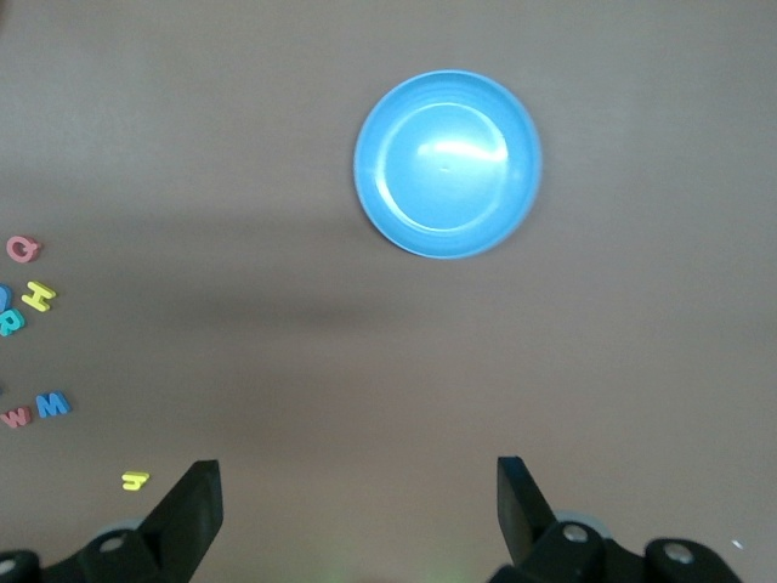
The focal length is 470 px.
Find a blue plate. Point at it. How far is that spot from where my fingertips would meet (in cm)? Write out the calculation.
Where the fingertips would meet: pixel (360, 464), depth ~ 16.4 cm
Blue plate: pixel (449, 157), depth ~ 51.9 cm
Forward = object depth - fingertip depth = 51.9 - 16.4 = 35.5 cm
Right of the fingertips ~ 7.5 cm
Down from the fingertips ~ -21.0 cm
Straight-line distance = sqrt(forward**2 + right**2 + down**2) = sqrt(35.5**2 + 7.5**2 + (-21.0)**2) = 41.9 cm
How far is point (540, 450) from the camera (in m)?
0.606
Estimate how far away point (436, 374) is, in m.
0.590
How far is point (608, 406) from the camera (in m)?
0.586
